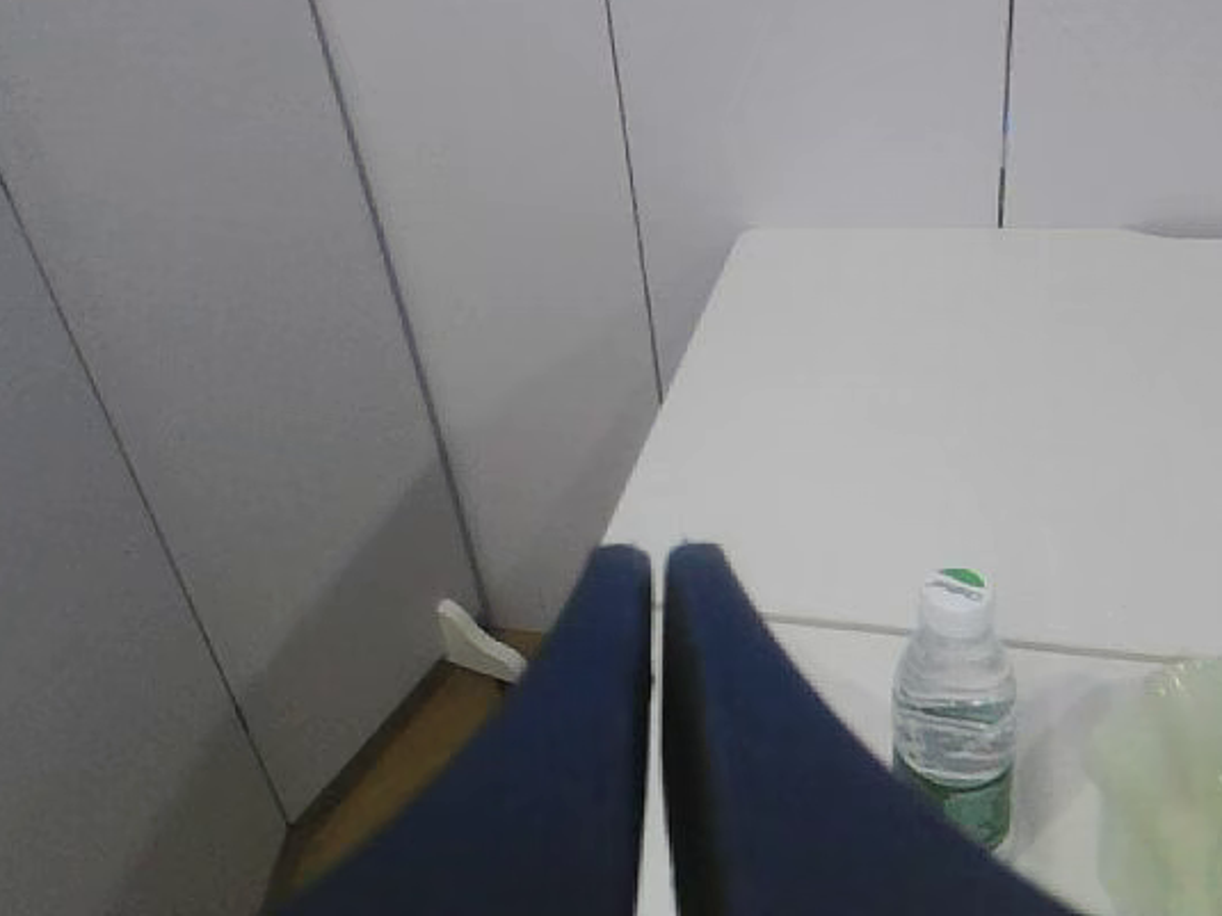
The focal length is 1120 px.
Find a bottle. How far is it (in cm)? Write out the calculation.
Location: (955, 693)
Endpoints: (894, 709), (1015, 709)
Size in the image = 1015 - 894 = 121 px
Physical size: about 5.4 cm
Depth = focal length * physical size / size in the image = 1120 * 5.4 / 121 = 50.0 cm
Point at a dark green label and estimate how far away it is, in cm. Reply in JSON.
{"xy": [976, 812], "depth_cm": 53.7}
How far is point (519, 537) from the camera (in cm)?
164.0
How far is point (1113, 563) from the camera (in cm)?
75.1
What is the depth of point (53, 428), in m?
1.047
